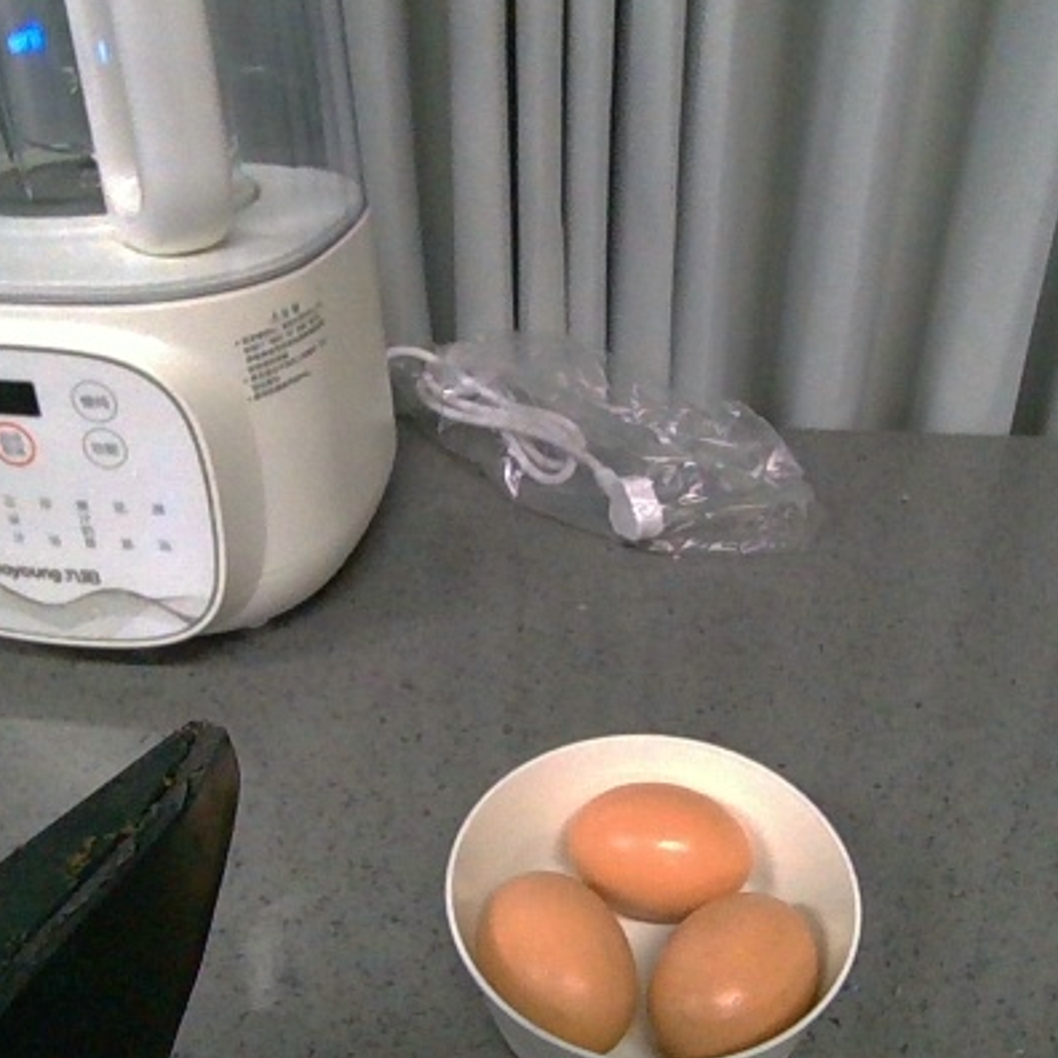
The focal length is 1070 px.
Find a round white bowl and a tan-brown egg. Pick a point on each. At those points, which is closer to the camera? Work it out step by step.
Round white bowl: pixel (511, 837), depth ≈ 33.6 cm
Tan-brown egg: pixel (551, 952), depth ≈ 28.9 cm
Depths: 28.9 < 33.6
Answer: tan-brown egg
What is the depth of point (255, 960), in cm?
33.6
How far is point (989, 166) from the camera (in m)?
0.60
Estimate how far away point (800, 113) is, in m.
0.60
